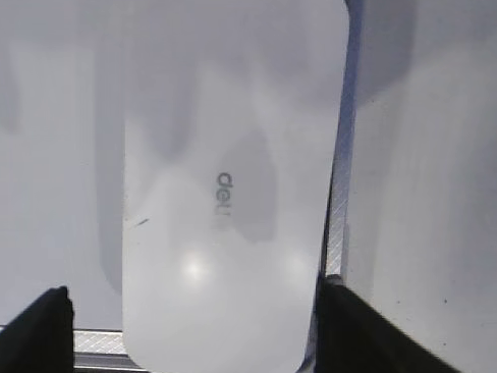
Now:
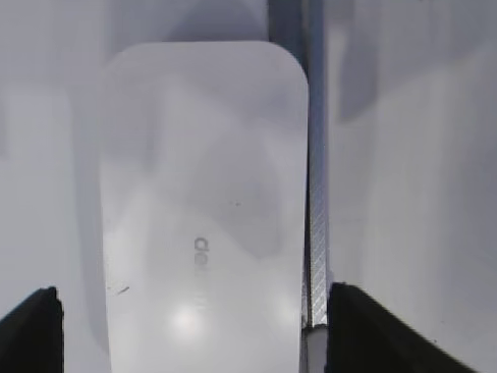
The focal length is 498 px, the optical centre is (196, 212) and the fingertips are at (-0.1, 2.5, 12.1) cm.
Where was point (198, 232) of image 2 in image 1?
[222, 170]
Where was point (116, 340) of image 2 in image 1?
[131, 275]
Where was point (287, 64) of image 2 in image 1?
[332, 1]
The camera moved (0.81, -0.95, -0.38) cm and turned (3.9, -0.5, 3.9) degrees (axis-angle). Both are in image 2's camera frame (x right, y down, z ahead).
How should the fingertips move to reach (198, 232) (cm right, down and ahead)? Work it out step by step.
Same point in image 1: (222, 170)
Lens distortion: small
With the camera's turn undone = (222, 170) rotated by (-3.9, 0.5, -3.9) degrees = (225, 202)
Parallax in y = 202 - 232 = -30 px
Pixels from centre = 202 - 212 = -10 px
Depth = (focal length * move down - pixels from centre * move ahead) / parallax = (498 * (-0.95) - (-10) * (-0.38)) / (-30) = (-473.1 - 3.8) / (-30) = -476.9 / (-30) = 15.9 cm
Right of the camera = (x - centre x) * depth / focal length = (198 - 196) * 15.9 / 498 = 0.1 cm
Down from the camera = (y - centre y) * depth / focal length = (232 - 212) * 15.9 / 498 = 0.6 cm
From the fingertips = (right, down, depth) - fingertips = (0.1, 0.6, 15.9) - (-0.1, 2.5, 12.1) = (0.2, -1.9, 3.8) cm
Would the fingertips close on that exact spot? no
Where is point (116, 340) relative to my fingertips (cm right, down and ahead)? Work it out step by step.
Same point in image 1: (131, 275)
Lens distortion: small
With the camera's turn undone = (131, 275) rotated by (-3.9, 0.5, -3.9) degrees = (140, 314)
Parallax in y = 314 - 340 = -26 px
Pixels from centre = 314 - 212 = 102 px
Depth = (focal length * move down - pixels from centre * move ahead) / parallax = (498 * (-0.95) - 102 * (-0.38)) / (-26) = (-473.1 - (-38.76)) / (-26) = -434.34 / (-26) = 16.7 cm
Right of the camera = (x - centre x) * depth / focal length = (116 - 196) * 16.7 / 498 = -2.7 cm
Down from the camera = (y - centre y) * depth / focal length = (340 - 212) * 16.7 / 498 = 4.3 cm
From the fingertips = (right, down, depth) - fingertips = (-2.7, 4.3, 16.7) - (-0.1, 2.5, 12.1) = (-2.6, 1.8, 4.6) cm
Would the fingertips close on that exact spot? no
